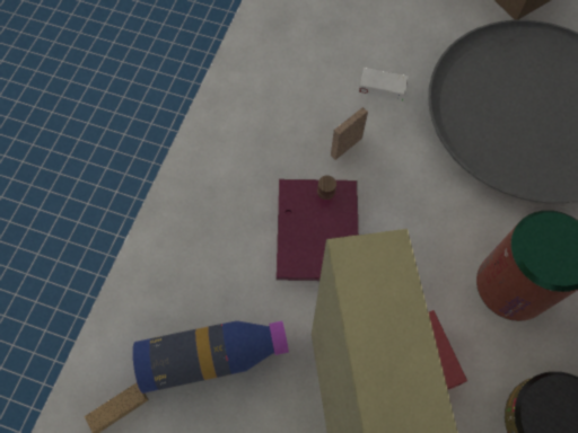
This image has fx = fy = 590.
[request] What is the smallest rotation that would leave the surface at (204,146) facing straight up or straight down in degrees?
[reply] 0
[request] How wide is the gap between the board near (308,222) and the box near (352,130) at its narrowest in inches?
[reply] 1
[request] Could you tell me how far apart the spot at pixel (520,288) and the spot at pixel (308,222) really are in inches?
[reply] 8
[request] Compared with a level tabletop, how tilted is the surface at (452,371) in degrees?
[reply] 0
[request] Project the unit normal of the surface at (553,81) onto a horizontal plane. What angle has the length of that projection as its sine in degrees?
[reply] 0
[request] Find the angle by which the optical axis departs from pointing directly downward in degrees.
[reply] 24
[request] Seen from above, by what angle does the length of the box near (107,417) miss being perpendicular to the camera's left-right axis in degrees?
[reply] 56
